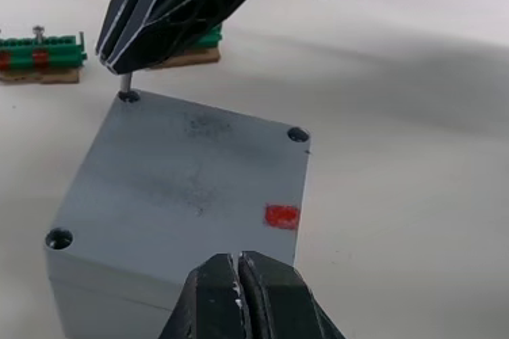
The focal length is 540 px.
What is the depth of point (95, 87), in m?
0.289
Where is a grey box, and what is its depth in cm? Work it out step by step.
Location: (182, 182)
Opposite edges: (62, 205), (292, 259)
Span in the image = √((292 - 62)² + (259 - 205)²) = 236 px
Physical span ≈ 7.2 cm
Depth = focal length · physical span / span in the image = 540 · 7.2 / 236 = 16.5 cm
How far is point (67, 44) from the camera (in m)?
0.282
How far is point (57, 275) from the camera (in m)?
0.165
